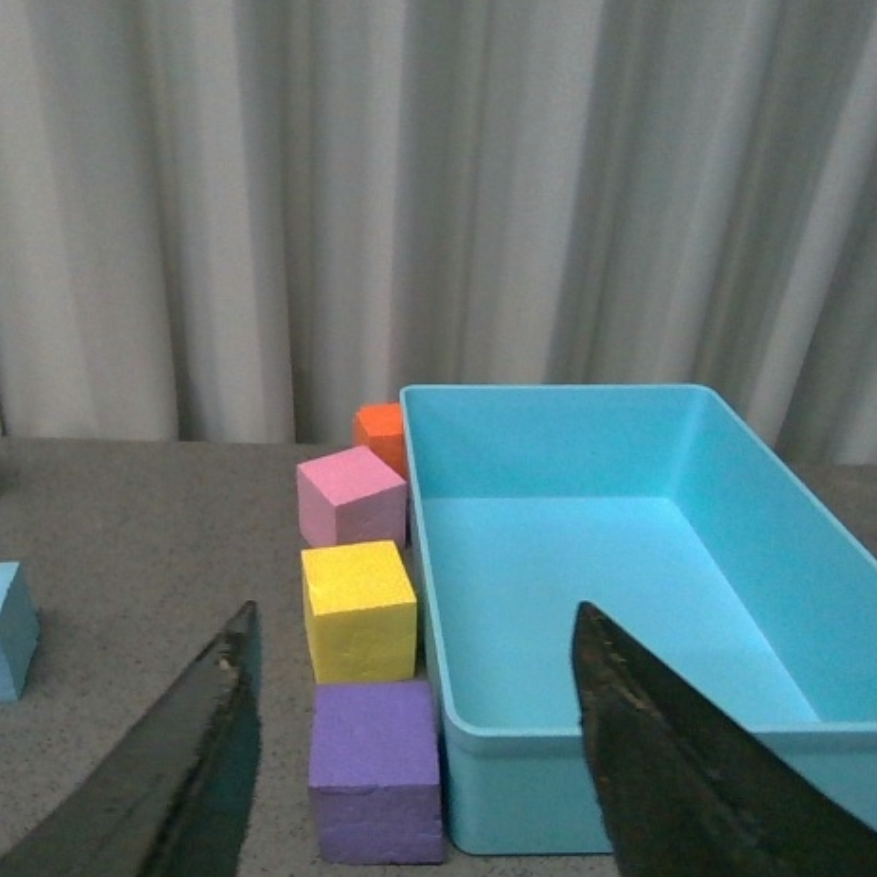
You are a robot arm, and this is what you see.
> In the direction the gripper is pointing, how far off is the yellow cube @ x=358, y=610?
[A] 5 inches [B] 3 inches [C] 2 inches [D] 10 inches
D
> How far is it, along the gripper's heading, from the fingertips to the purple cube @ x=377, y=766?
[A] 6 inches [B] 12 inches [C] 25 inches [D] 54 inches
A
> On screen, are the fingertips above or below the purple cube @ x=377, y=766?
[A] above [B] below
A
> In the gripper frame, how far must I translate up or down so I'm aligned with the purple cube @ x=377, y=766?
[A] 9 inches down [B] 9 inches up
A
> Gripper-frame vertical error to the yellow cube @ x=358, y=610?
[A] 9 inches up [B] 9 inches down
B
